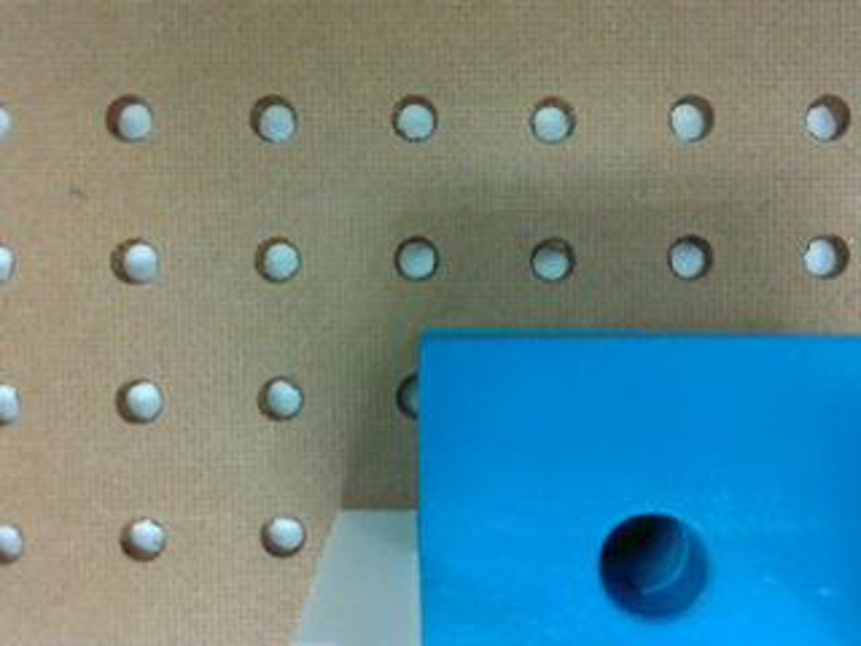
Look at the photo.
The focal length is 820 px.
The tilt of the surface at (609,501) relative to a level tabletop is 2°.
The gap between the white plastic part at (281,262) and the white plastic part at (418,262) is 1.9 cm.
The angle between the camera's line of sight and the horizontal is 86°.
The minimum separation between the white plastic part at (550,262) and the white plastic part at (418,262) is 1.9 cm.
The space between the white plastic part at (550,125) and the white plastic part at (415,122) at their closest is 1.8 cm.
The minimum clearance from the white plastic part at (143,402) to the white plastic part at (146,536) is 1.9 cm.
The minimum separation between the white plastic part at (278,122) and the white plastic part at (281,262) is 1.9 cm.
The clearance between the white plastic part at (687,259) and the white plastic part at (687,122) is 1.8 cm.
